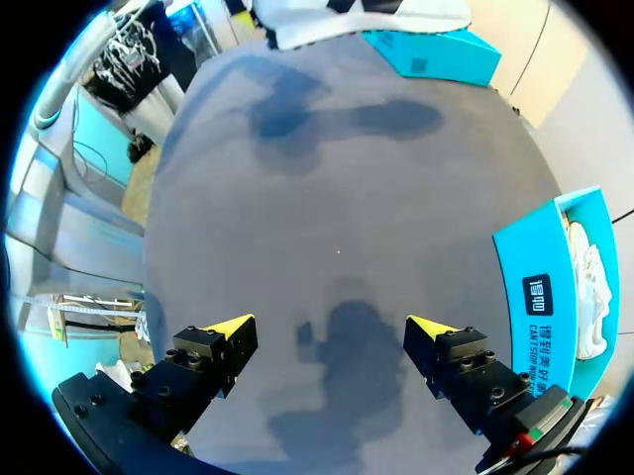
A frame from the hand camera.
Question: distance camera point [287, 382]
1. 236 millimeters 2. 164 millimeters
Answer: 1. 236 millimeters

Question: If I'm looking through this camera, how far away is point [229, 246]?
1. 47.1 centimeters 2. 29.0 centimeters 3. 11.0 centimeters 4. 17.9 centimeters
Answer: 2. 29.0 centimeters

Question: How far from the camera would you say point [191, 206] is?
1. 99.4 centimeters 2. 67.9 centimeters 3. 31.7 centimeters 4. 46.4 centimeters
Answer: 3. 31.7 centimeters

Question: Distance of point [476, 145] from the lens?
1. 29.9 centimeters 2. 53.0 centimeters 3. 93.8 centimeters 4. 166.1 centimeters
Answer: 1. 29.9 centimeters

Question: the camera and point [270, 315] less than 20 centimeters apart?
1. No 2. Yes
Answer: 1. No

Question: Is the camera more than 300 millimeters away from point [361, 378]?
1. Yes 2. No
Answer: 2. No

